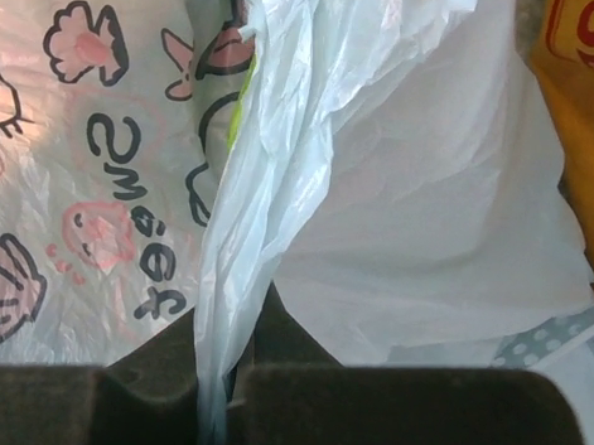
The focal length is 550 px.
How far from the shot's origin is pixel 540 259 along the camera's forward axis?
1.108 feet

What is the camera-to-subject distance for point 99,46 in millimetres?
286

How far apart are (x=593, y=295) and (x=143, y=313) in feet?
0.909

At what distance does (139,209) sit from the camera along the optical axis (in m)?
0.300

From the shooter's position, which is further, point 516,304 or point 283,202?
point 516,304

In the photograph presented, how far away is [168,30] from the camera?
30.8 centimetres

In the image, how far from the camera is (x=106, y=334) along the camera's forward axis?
0.859 ft

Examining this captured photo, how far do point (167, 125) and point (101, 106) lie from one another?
0.040m

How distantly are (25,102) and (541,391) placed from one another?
290mm

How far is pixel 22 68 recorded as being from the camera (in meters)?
0.268

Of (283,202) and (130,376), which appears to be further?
(283,202)

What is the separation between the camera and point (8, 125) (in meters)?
0.262

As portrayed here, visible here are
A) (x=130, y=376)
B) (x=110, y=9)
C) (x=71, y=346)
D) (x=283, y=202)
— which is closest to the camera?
(x=130, y=376)

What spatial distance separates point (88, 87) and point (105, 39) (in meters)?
0.027

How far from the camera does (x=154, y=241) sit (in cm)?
29.7

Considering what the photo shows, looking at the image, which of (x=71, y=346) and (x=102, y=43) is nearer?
(x=71, y=346)

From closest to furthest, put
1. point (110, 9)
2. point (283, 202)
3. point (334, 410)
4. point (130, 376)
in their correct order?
1. point (334, 410)
2. point (130, 376)
3. point (283, 202)
4. point (110, 9)

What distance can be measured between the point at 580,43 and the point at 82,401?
28.2cm

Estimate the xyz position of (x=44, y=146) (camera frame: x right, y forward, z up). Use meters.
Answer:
(-0.130, 0.274, 0.039)

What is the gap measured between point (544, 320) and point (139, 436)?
1.127 feet

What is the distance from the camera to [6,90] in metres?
0.264

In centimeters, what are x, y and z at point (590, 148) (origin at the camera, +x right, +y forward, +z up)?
(16.7, 31.9, 4.3)

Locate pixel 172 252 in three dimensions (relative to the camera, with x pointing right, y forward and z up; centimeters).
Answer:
(-7.0, 30.0, -1.7)
